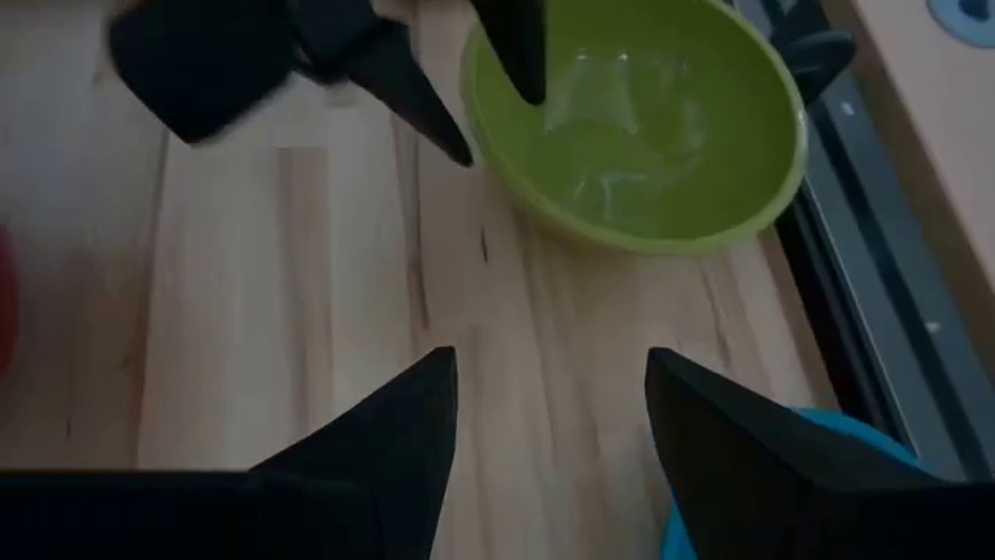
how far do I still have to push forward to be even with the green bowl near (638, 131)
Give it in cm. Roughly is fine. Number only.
25
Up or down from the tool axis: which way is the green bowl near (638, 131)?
up
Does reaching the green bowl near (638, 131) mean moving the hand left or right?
right
